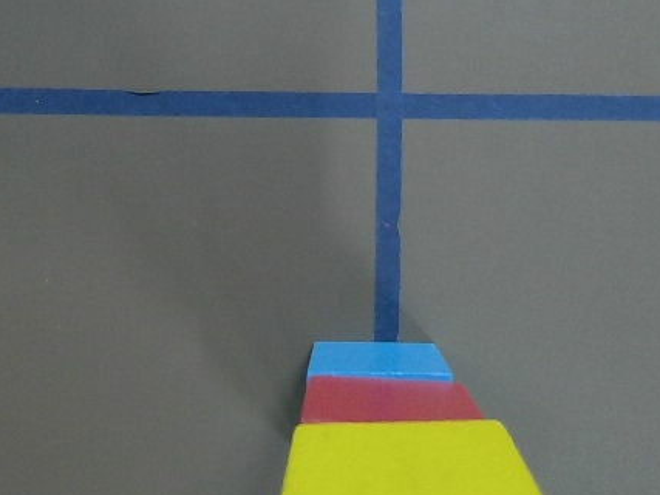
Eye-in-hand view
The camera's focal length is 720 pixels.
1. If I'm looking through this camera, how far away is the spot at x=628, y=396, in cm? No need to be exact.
Somewhere near 28 cm.
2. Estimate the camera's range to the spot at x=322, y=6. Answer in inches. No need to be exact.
11 in from the camera.
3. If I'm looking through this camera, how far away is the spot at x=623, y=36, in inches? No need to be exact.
It's 11 in away.
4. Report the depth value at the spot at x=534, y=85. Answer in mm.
About 274 mm.
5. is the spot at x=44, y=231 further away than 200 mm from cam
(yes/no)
yes
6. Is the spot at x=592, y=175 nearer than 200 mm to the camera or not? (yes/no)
no
